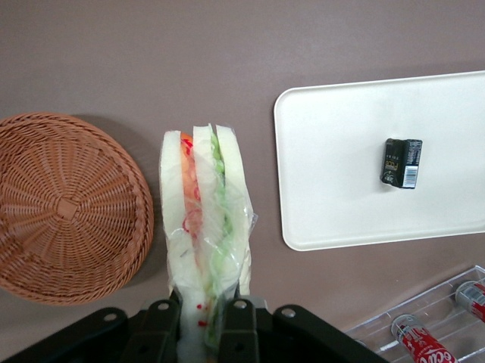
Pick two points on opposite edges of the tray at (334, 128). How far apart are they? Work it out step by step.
Physical span ≈ 26.8 cm
Opposite edges: (377, 80), (391, 240)
Apparent span = sqrt((391 - 377)^2 + (240 - 80)^2) = 161 px
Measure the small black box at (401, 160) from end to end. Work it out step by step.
Physical span ≈ 6.9 cm
Opposite edges: (398, 186), (404, 140)
Apparent span = sqrt((404 - 398)^2 + (186 - 140)^2) = 46 px
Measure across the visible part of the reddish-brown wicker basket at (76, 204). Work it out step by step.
Physical span ≈ 28.3 cm
Opposite edges: (76, 119), (76, 303)
Apparent span = 303 - 119 = 184 px
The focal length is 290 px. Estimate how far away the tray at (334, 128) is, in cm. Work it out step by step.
Depth = focal length * physical span / apparent span = 290 * 26.8 / 161 = 48.3 cm
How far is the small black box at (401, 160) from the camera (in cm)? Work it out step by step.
Depth = focal length * physical span / apparent span = 290 * 6.9 / 46 = 43.5 cm
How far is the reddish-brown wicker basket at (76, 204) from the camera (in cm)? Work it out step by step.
Depth = focal length * physical span / apparent span = 290 * 28.3 / 184 = 44.6 cm
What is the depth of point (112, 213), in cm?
46.9
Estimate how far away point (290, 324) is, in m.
0.103
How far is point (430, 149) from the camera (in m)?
0.478
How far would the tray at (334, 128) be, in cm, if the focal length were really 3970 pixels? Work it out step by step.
Depth = focal length * physical span / apparent span = 3970 * 26.8 / 161 = 660.8 cm
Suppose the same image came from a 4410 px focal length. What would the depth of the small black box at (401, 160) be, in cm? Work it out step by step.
Depth = focal length * physical span / apparent span = 4410 * 6.9 / 46 = 661.5 cm
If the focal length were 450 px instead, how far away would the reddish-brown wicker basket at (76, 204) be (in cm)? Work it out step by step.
Depth = focal length * physical span / apparent span = 450 * 28.3 / 184 = 69.2 cm
